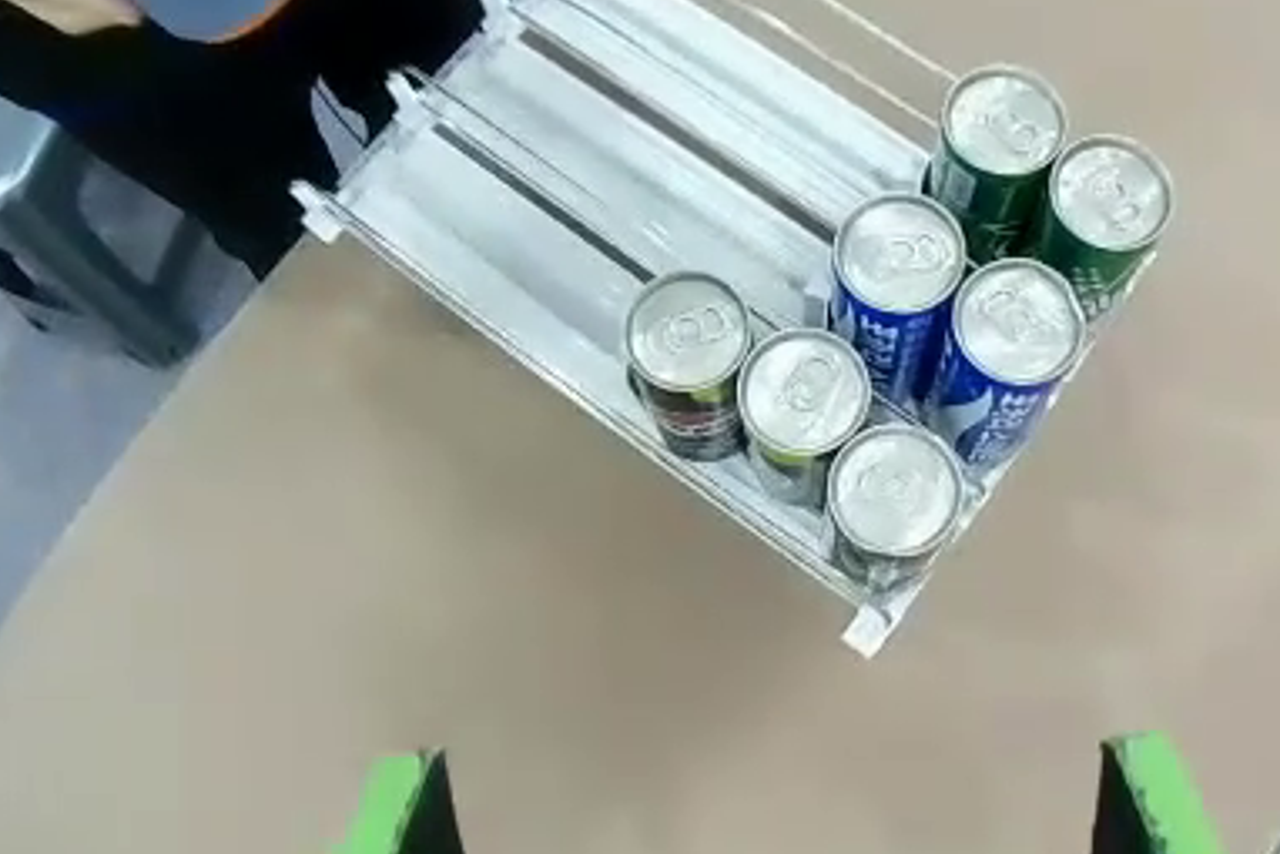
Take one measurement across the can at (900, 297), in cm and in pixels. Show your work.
Physical size ≈ 4.5 cm
Edges: (834, 277), (946, 311)
Size in the image = √((946 − 834)² + (311 − 277)²) = 117 px
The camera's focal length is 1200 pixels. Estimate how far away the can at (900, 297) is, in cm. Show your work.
Depth = focal length × physical size ÷ size in the image = 1200 × 4.5 ÷ 117 = 46.2 cm
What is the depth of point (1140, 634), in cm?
56.0
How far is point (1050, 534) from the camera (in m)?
0.574
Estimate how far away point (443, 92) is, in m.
0.638
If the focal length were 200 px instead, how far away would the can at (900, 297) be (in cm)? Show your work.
Depth = focal length × physical size ÷ size in the image = 200 × 4.5 ÷ 117 = 7.7 cm
